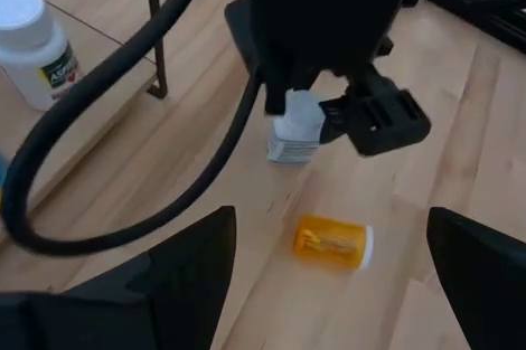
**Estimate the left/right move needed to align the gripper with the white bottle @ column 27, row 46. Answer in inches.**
7.9 inches left.

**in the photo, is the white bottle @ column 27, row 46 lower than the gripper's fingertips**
No.

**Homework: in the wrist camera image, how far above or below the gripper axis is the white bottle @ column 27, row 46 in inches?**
1.9 inches up.

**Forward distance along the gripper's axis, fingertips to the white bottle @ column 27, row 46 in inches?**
6.3 inches.

